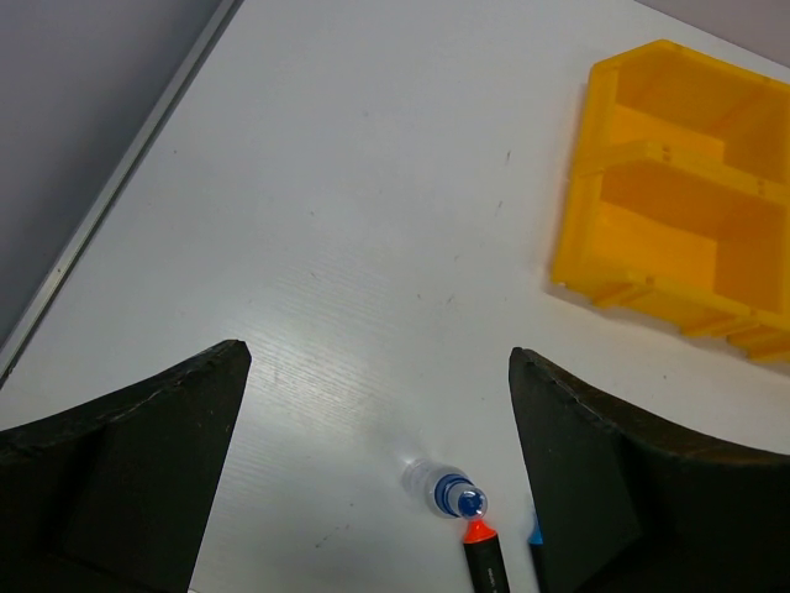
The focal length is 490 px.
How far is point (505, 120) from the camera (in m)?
0.48
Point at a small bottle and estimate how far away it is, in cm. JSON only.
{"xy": [446, 488], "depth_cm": 27.3}
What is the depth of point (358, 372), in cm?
39.1
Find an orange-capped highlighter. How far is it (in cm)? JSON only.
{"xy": [482, 540], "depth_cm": 35.7}
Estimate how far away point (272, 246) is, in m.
0.41
